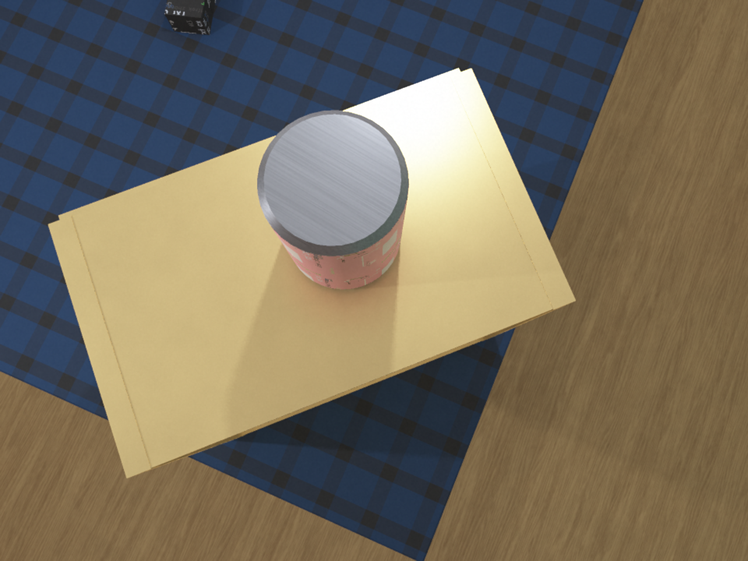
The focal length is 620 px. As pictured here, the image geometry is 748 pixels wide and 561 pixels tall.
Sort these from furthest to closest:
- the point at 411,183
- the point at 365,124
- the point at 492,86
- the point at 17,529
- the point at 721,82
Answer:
the point at 721,82 → the point at 17,529 → the point at 492,86 → the point at 411,183 → the point at 365,124

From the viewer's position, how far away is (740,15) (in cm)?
165.4

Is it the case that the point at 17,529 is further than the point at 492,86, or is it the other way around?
the point at 17,529

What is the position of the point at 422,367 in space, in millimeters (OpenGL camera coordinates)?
(52, -93, -667)

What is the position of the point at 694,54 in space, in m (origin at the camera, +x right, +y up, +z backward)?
(0.843, 0.593, -1.635)

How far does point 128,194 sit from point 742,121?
166.8cm

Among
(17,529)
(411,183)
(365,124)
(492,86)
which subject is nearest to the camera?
(365,124)

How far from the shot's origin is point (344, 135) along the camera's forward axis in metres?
0.302

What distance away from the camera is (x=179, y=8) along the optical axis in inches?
27.58

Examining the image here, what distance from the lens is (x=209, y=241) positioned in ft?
1.333

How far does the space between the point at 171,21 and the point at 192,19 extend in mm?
30

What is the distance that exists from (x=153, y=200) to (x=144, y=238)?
2.6 centimetres

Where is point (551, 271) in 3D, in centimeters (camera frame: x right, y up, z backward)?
(11.4, 0.6, -40.1)

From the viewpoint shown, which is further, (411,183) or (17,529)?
(17,529)

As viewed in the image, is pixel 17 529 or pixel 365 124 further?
pixel 17 529

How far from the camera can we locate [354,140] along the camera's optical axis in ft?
0.989

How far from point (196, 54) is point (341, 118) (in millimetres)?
503

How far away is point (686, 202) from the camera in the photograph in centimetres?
156.7

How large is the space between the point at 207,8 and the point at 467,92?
16.93 inches

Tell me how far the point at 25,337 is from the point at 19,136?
0.232 metres

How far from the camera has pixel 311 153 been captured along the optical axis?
0.300 metres

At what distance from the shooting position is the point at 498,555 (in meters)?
1.426

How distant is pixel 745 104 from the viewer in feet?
5.284
